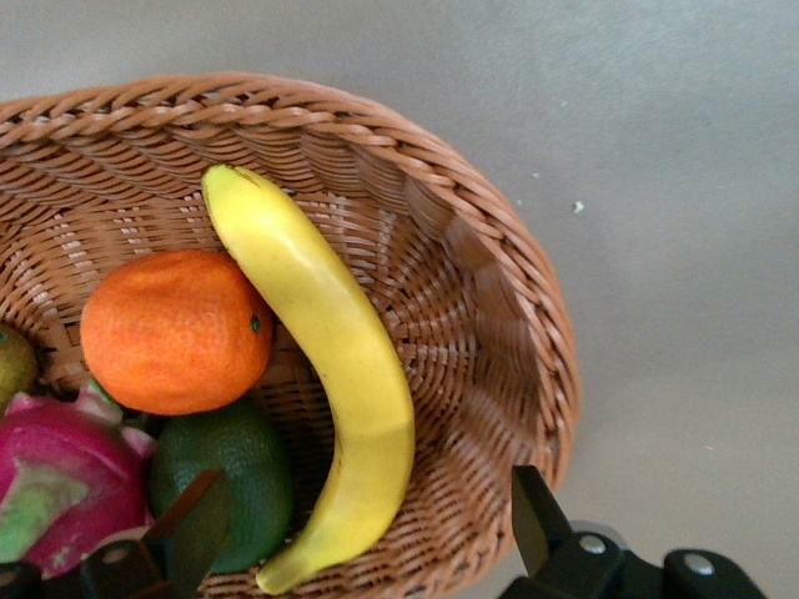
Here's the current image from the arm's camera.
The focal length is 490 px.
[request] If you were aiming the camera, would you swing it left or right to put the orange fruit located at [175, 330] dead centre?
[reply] Left.
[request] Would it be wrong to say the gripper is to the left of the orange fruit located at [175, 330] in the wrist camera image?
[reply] Yes.
